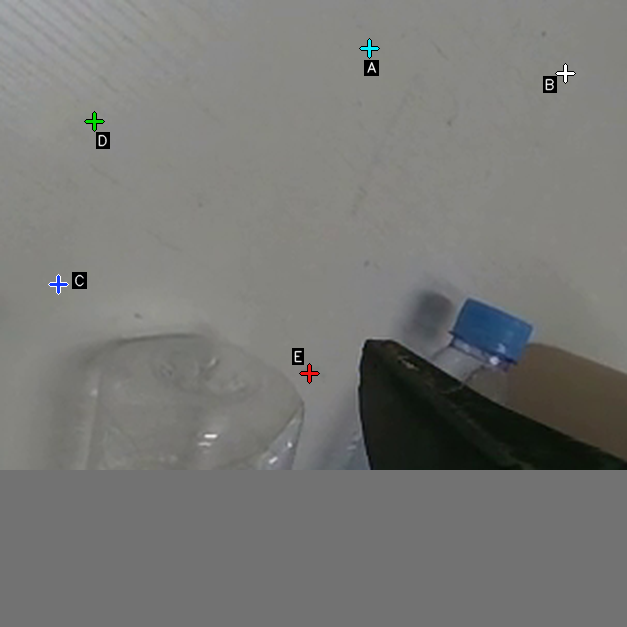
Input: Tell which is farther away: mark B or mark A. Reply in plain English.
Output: It's mark B.
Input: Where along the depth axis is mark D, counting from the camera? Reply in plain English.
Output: The depth is 26.4 cm.
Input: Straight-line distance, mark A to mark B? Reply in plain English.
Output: I get 13.5 cm.
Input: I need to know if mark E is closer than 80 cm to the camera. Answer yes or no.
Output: yes
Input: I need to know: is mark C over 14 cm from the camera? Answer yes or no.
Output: yes
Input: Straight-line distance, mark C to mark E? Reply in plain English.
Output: ~13.9 cm
